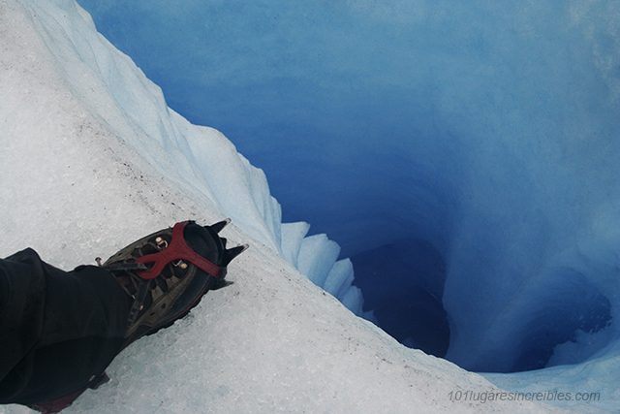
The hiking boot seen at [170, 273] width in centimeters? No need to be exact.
11

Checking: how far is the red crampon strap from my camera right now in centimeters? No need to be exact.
61

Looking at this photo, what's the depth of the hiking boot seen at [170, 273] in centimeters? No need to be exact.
61

